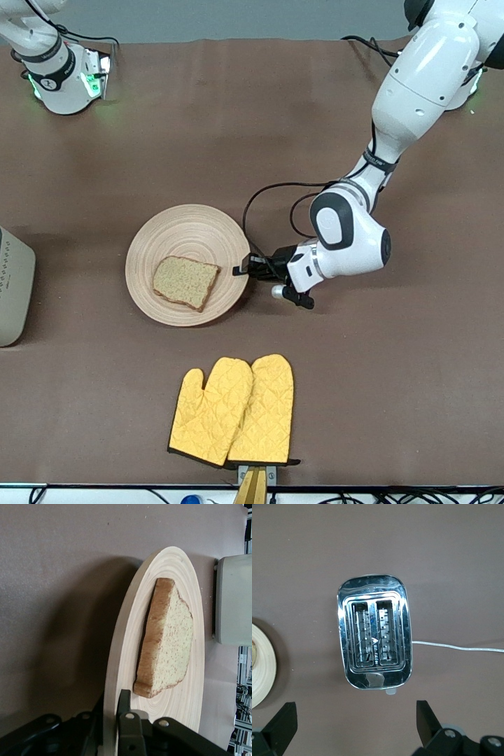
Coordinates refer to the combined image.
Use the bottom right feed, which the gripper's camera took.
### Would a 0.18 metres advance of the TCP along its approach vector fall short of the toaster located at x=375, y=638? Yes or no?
Yes.

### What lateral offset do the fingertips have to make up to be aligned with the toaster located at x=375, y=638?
Right 0.9 inches.

